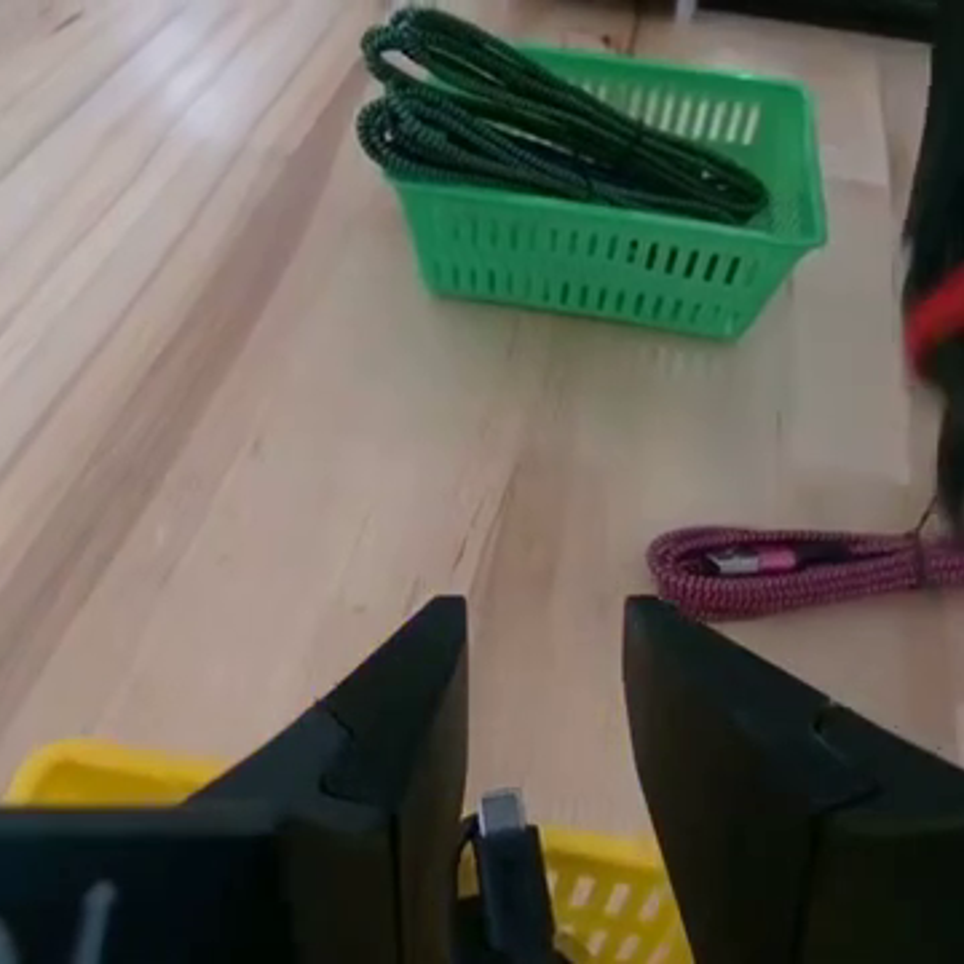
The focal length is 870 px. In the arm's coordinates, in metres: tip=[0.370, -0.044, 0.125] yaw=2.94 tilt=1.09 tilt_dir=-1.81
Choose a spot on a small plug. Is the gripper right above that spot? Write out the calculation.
Small plug: at (507, 844)
Where the gripper would land: (505, 833)
Gap right in the picture: about 0.000 m
Gap up in the picture: about -0.002 m
Picture right, in the arm's axes = (cos(yaw), sin(yaw)) = (cos(2.94), sin(2.94)) = (-0.980, 0.200)
Picture up, in the arm's axes = (-sin(yaw), cos(yaw)) = (-0.200, -0.980)
Move = gap right * picture right + gap up * picture up = 0.000 * (-0.980, 0.200) + (-0.002) * (-0.200, -0.980) = (0.000, 0.002) m
Target = tip + move = (0.370, -0.044) + (0.000, 0.002) = (0.370, -0.042) m
Distance to move = sqrt(0.000^2 + 0.002^2) = 0.002 m
Lined up (within 0.02 m)? 0.002 < 0.02, so yes
